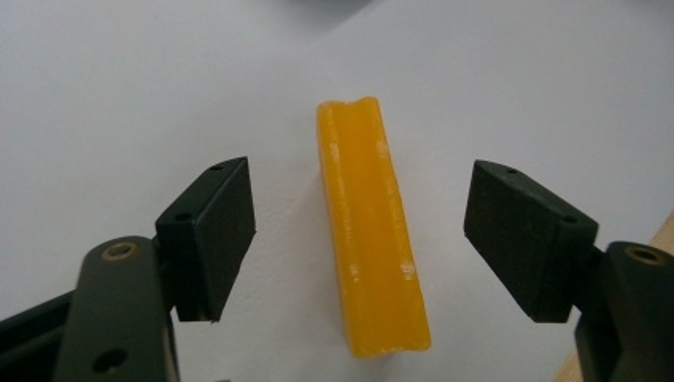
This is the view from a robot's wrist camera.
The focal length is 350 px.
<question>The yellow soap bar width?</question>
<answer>around 0.030 m</answer>
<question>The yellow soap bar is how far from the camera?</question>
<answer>around 0.135 m</answer>
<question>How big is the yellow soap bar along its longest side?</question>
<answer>around 0.104 m</answer>
